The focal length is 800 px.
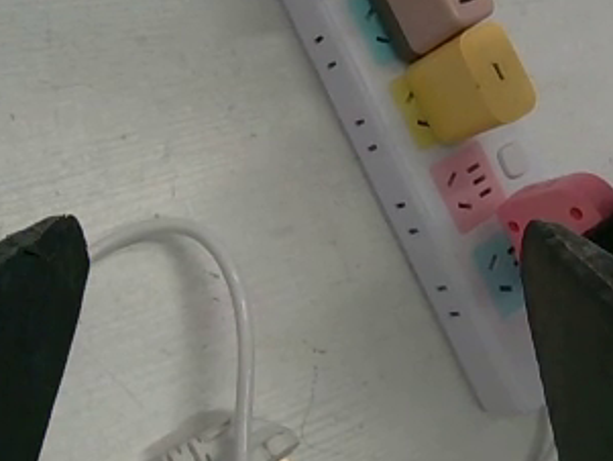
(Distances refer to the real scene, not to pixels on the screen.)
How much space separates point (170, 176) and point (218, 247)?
0.139 ft

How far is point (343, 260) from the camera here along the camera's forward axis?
14.31 inches

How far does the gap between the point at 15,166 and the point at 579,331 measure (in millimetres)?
246

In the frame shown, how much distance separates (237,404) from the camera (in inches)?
12.30

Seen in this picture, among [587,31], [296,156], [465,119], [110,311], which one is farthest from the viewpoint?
[587,31]

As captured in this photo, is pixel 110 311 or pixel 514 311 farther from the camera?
pixel 514 311

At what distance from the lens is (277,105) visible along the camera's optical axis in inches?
14.17

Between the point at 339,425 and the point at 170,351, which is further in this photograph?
the point at 339,425

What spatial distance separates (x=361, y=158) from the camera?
368 mm

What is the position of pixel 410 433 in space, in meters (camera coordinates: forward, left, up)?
(0.366, -0.047, -0.089)

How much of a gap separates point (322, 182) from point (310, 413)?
0.328ft

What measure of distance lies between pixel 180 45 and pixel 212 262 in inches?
3.72

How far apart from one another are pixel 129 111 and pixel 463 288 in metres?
0.16

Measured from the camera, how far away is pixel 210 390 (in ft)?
1.08

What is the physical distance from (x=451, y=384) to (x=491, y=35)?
161mm

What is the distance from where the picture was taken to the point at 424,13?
1.079 feet

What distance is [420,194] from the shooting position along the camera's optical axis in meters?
0.35

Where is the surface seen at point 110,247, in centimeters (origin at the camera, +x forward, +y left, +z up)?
(31.6, 7.6, -0.6)

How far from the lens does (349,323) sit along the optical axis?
1.183 ft

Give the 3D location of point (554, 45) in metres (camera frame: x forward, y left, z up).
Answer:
(0.445, -0.142, 0.105)

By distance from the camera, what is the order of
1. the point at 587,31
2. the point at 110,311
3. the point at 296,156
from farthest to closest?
the point at 587,31, the point at 296,156, the point at 110,311

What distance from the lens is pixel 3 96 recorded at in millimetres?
308

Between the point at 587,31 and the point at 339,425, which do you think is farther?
the point at 587,31
